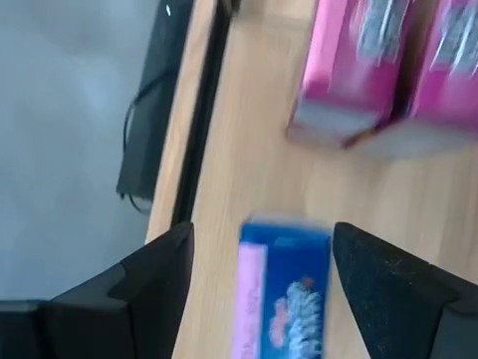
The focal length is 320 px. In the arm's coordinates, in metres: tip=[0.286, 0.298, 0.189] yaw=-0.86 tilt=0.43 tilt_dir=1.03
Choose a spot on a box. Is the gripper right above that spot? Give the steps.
Box: at (284, 247)
Going straight down, the gripper lands at: (272, 231)
Gap right in the picture ≈ 0.005 m
Gap up in the picture ≈ -0.007 m
Picture right, in the arm's axes = (cos(yaw), sin(yaw)) = (cos(-0.86), sin(-0.86)) = (0.652, -0.758)
Picture up, in the arm's axes = (-sin(yaw), cos(yaw)) = (0.758, 0.652)
Move = gap right · picture right + gap up · picture up = 0.005 · (0.652, -0.758) + (-0.007) · (0.758, 0.652) = (-0.002, -0.008) m
Target = tip + move = (0.286, 0.298) + (-0.002, -0.008) = (0.284, 0.290) m
Distance to move = √((-0.002)² + (-0.008)²) = 0.008 m
Lined up (within 0.02 m)? 0.008 < 0.02, so yes
